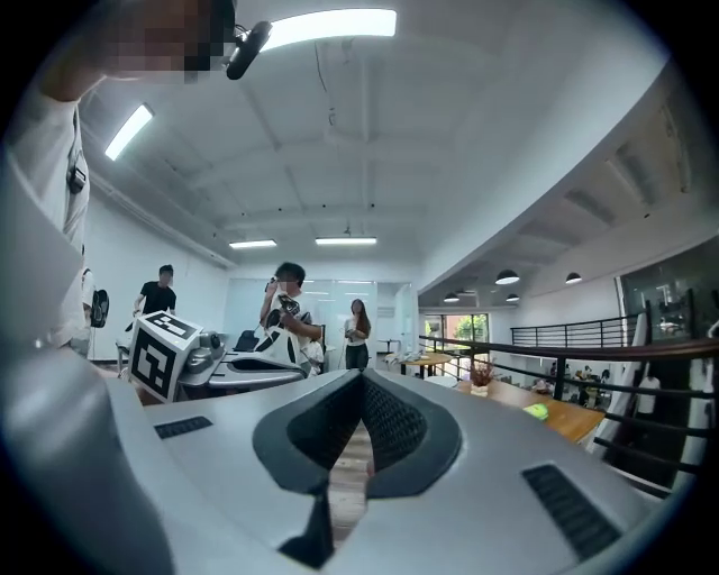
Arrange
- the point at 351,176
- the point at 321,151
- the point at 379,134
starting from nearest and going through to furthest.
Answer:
the point at 379,134 → the point at 321,151 → the point at 351,176

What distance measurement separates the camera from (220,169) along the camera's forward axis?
222.9 cm

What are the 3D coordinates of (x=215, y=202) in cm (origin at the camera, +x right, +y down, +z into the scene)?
(-341.2, -196.5, 304.5)

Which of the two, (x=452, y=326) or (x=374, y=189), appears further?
(x=452, y=326)

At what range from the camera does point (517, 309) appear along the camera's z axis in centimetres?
590.3

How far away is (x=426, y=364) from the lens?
76.23 inches

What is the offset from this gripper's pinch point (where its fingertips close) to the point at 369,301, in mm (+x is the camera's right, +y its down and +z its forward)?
(234, 337, 4091)

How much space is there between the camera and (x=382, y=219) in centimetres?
356.7

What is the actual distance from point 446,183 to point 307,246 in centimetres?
369.5

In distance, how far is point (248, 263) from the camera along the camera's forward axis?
458.4 centimetres

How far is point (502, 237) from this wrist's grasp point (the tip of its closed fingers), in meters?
2.182

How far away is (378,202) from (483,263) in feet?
14.172

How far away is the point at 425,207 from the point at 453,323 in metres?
5.075

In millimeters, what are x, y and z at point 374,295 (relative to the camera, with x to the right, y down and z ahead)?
(369, 252, 4226)

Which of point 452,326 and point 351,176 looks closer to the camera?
point 351,176

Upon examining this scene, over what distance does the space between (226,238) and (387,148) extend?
471.5 centimetres

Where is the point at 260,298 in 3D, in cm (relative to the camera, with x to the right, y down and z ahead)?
(-275.8, 33.9, 429.6)

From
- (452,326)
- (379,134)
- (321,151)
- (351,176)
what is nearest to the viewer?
(379,134)

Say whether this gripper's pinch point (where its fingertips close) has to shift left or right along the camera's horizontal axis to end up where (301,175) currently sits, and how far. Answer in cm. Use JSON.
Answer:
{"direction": "left", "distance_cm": 104.9}

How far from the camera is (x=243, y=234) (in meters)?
4.164

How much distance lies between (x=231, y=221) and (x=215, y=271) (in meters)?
1.627

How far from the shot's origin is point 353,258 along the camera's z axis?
445.5 centimetres

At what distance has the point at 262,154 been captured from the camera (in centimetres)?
214.5

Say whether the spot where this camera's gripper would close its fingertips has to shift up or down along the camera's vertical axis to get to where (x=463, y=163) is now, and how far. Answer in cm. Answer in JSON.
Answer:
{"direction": "up", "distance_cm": 179.6}

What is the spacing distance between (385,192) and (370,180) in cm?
43.2

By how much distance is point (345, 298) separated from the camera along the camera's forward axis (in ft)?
13.888

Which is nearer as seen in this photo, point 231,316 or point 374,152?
point 374,152
